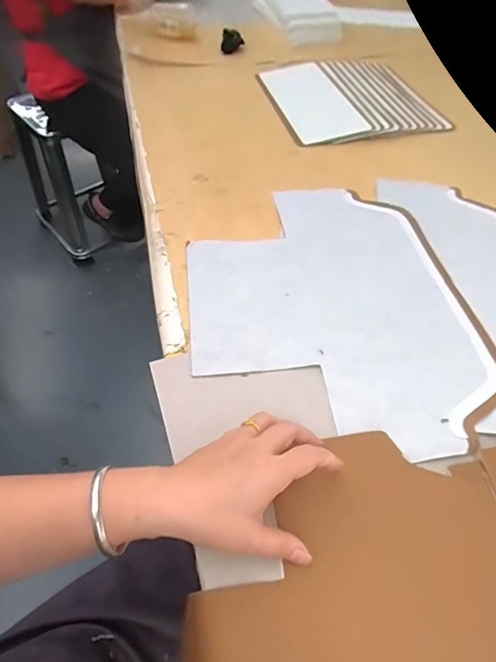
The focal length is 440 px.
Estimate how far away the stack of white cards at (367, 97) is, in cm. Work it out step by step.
Edge pixels: (259, 74), (453, 127)
Actual size: about 37.9 cm
Apparent size = sqrt((453 - 259)^2 + (127 - 74)^2) = 201 px
Distance = focal length * actual size / apparent size = 440 * 37.9 / 201 = 83.0 cm
